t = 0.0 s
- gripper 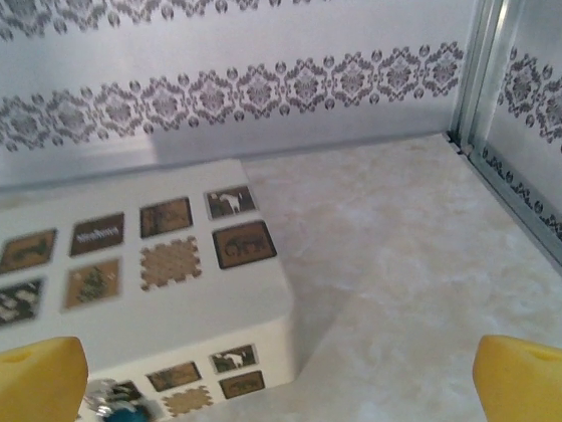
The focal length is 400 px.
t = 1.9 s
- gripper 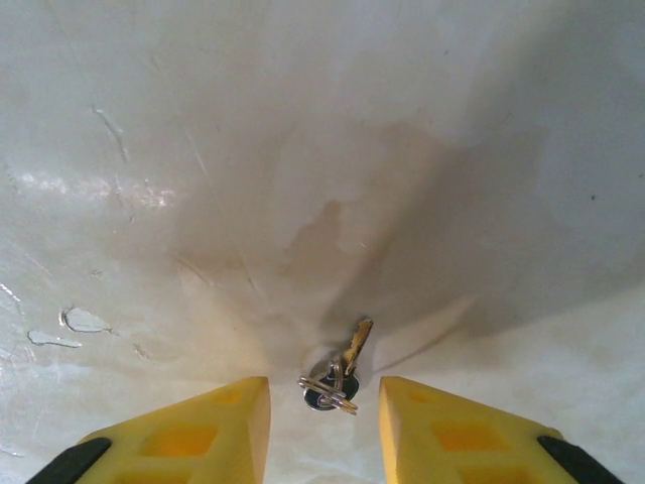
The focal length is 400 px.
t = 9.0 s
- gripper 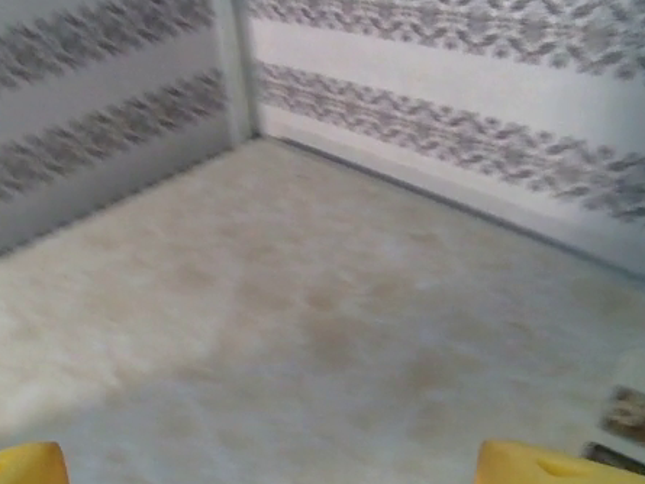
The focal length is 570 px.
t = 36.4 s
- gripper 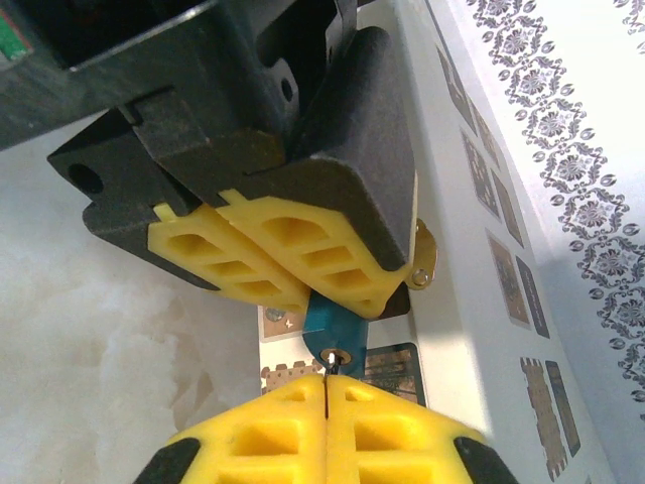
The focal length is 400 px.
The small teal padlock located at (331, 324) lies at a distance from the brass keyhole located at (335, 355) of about 11 millimetres.
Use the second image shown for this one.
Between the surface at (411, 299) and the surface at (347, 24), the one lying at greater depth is the surface at (411, 299).
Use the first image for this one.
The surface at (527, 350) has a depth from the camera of 81 millimetres.
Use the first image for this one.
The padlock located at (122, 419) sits 241 millimetres from the camera.
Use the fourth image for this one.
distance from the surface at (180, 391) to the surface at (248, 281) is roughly 103 millimetres
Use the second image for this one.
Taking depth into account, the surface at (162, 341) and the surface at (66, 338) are 21 millimetres apart.
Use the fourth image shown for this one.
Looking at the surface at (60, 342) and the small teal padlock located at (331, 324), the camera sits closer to the small teal padlock located at (331, 324).
